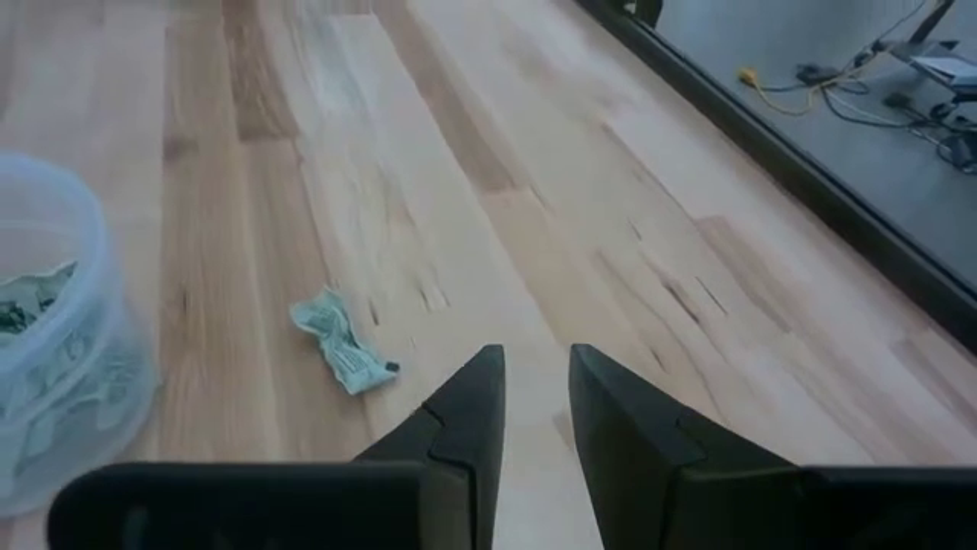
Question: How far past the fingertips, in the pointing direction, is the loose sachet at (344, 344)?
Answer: ~10.3cm

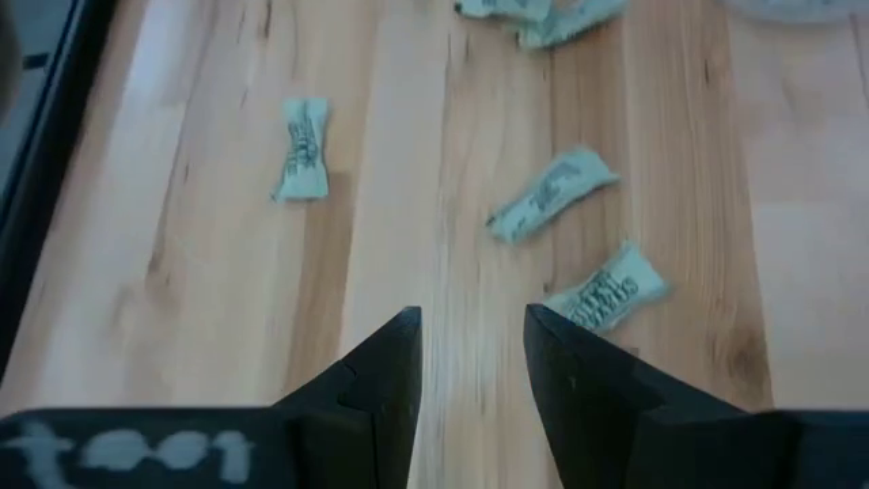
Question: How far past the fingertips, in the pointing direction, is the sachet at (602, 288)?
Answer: ~6.0cm

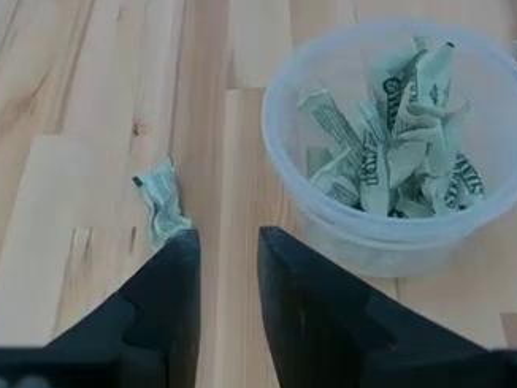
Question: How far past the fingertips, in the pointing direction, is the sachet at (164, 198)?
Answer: ~17.2cm

